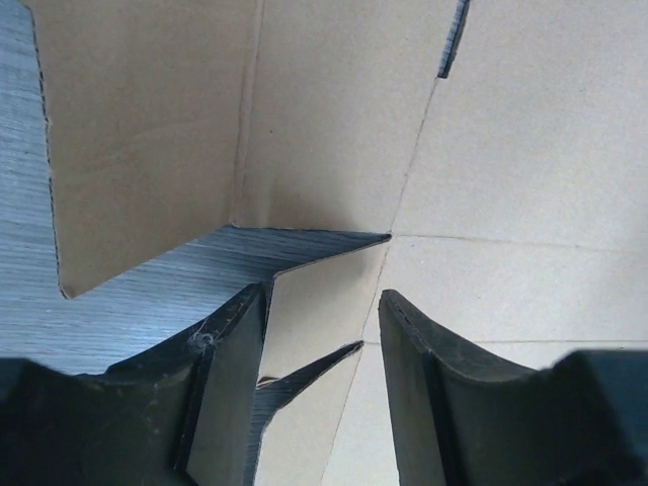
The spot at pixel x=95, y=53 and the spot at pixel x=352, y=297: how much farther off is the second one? My estimate is 7.2 cm.
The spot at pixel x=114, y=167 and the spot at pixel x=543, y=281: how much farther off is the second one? My estimate is 9.8 cm.
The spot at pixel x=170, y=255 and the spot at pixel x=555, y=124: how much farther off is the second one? My estimate is 2.6 cm.
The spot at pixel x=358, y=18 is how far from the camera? The camera is 11.7 cm from the spot at pixel x=358, y=18.
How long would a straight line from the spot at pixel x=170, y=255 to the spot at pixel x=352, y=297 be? Roughly 7.8 cm in a straight line.
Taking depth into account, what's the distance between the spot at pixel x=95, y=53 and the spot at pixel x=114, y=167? About 3.1 cm apart.
